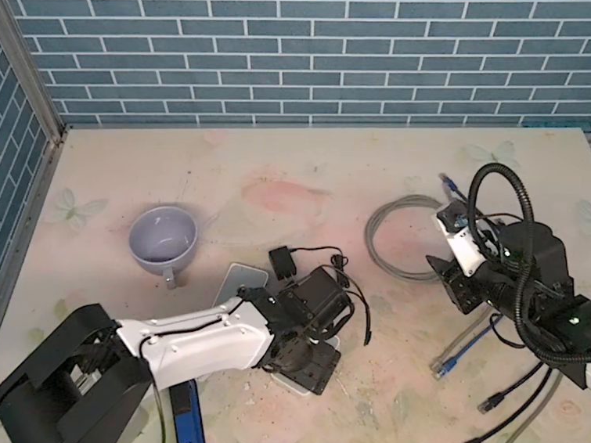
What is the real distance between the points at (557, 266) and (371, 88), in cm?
65.6
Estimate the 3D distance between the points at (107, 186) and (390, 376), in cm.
64.7
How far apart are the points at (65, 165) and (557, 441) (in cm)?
101.9
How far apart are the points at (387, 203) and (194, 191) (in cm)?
37.9
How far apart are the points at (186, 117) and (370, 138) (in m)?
0.407
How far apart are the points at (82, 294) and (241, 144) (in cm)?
43.2
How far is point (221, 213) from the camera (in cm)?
110.2
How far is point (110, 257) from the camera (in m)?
1.040
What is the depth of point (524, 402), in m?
0.869
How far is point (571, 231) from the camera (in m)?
1.079
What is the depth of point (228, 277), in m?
0.986
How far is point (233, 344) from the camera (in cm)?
58.1
